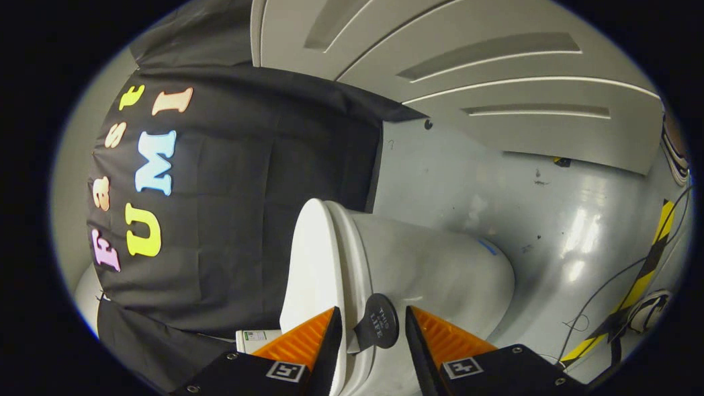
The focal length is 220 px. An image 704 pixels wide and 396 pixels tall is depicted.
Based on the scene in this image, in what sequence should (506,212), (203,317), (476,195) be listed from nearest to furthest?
(506,212)
(476,195)
(203,317)

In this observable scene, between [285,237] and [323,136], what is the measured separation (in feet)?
2.031

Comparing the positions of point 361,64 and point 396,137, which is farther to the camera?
point 396,137

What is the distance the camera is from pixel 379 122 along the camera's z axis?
118.9cm

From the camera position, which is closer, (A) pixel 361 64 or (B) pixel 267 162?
(A) pixel 361 64

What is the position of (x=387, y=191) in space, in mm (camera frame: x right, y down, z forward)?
(165, -38, 1029)

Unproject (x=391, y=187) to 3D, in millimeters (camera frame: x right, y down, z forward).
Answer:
(179, -55, 1000)

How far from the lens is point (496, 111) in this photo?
0.241 m

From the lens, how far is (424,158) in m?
0.826

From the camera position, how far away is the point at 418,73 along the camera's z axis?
21.6 centimetres

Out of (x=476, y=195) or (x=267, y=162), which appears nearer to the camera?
(x=476, y=195)

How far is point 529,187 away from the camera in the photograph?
0.435 m

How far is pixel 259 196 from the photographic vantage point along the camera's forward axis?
1012 mm

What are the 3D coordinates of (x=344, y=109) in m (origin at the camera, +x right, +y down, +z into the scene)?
(-0.050, -0.559, 1.131)

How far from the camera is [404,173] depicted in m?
0.930

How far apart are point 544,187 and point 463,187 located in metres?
0.275

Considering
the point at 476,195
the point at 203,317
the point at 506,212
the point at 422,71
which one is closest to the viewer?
the point at 422,71

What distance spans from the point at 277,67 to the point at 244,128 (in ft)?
2.807

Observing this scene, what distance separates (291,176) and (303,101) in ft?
1.547

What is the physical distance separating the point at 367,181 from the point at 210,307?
4.006 feet

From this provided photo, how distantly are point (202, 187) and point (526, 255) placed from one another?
4.261 feet

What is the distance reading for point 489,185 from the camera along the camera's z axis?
1.805 feet

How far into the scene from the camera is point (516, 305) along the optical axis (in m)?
0.382
